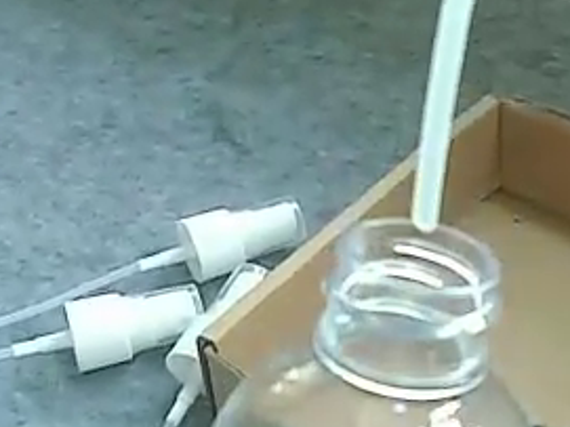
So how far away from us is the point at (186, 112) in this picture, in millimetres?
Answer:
approx. 416 mm
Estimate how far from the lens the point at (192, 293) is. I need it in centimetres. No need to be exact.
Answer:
approx. 31 cm
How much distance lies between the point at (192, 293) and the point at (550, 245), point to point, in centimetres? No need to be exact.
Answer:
approx. 13 cm
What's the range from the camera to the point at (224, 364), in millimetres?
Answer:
approx. 259 mm
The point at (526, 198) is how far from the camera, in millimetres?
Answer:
approx. 356 mm
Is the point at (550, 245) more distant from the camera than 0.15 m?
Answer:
yes
